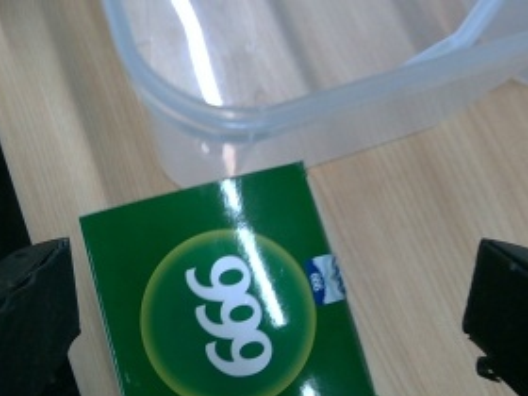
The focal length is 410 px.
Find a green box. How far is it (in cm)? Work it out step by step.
Location: (244, 374)
Edge pixels: (113, 350), (343, 291)
Span in pixels = √((343 − 113)² + (350 − 291)²) = 237 px
True span ≈ 7.3 cm
Depth = focal length × true span ÷ span in pixels = 410 × 7.3 ÷ 237 = 12.6 cm
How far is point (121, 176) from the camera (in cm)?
20.6
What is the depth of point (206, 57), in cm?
22.2
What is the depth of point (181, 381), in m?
0.120
